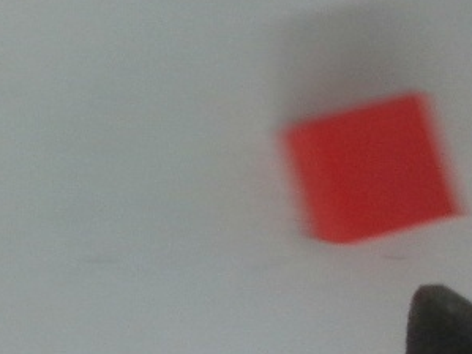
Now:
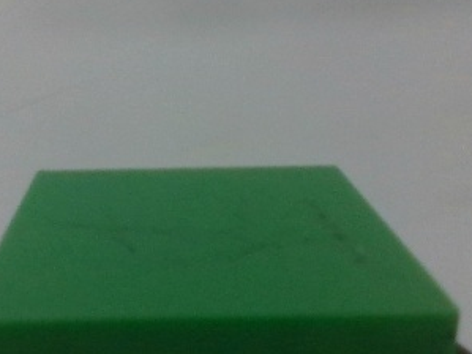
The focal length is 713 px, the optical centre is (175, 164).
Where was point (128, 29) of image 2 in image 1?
out of view
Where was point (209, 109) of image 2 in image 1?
out of view
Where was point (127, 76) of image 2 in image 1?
out of view
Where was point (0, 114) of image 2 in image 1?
out of view
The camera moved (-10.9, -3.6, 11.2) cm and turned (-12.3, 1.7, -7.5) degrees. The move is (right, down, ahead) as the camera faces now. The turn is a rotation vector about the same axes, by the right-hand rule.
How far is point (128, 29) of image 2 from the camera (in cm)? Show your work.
In image 1: out of view, so can't triangulate
Depth by eye: about 19.9 cm
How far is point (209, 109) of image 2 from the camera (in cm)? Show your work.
In image 1: out of view, so can't triangulate
Depth by eye: about 20.4 cm
